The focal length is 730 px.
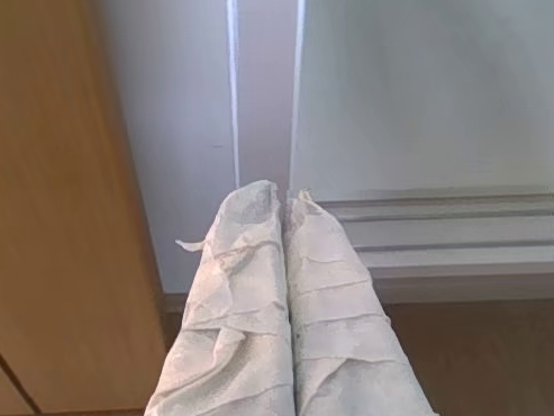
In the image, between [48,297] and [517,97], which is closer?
[48,297]

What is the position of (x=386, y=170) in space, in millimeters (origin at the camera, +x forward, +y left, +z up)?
(929, -133, 45)

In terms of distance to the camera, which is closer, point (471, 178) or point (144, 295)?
point (144, 295)

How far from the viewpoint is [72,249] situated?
1.692 feet

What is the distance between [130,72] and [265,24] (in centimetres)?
10.5

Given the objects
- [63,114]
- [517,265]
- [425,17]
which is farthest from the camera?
[425,17]

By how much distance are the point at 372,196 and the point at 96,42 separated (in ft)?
1.887

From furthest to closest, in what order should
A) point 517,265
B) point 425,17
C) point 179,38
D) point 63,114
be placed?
point 425,17 > point 517,265 > point 179,38 > point 63,114

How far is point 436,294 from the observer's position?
35.48 inches

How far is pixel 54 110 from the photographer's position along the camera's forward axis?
40.1 centimetres

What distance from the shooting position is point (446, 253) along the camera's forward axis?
0.864 metres

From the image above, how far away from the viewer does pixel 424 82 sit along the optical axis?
102.5cm

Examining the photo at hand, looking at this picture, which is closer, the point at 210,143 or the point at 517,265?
the point at 210,143

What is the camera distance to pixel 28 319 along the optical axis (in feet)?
1.961

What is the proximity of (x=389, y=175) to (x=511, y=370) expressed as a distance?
27.0 cm

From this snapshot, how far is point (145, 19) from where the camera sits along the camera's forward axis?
502 millimetres

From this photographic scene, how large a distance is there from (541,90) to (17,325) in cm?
75.2

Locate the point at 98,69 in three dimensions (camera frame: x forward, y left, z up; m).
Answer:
(0.383, 0.095, 0.073)

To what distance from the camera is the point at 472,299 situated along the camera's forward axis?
914 mm

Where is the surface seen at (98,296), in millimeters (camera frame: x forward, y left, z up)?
(579, 145, -72)

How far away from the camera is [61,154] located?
432mm

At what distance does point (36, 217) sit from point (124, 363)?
25.2cm

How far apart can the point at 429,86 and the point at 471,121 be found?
0.263 ft
